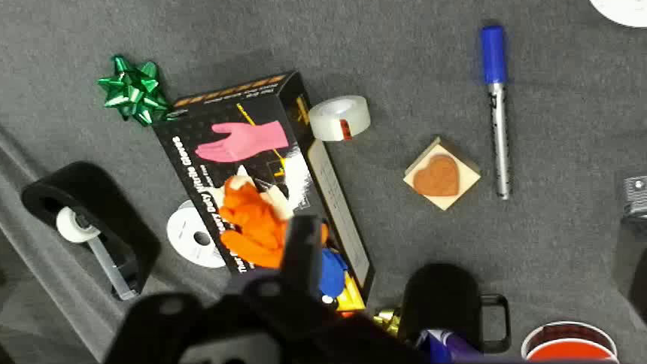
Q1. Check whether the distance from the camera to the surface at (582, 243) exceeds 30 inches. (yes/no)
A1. No.

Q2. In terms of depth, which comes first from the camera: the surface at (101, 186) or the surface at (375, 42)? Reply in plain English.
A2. The surface at (375, 42) is nearer.

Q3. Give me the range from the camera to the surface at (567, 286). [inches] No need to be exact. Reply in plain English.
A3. Roughly 22 inches from the viewpoint.

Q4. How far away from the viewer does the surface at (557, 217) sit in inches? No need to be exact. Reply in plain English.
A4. The surface at (557, 217) sits about 20 inches away.

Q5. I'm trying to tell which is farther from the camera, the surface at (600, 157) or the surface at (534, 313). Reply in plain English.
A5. The farther one is the surface at (534, 313).

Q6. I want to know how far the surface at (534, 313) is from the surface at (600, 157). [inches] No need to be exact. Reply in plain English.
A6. About 8 inches.

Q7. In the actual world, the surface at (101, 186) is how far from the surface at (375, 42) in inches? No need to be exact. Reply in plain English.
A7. Just about 14 inches.

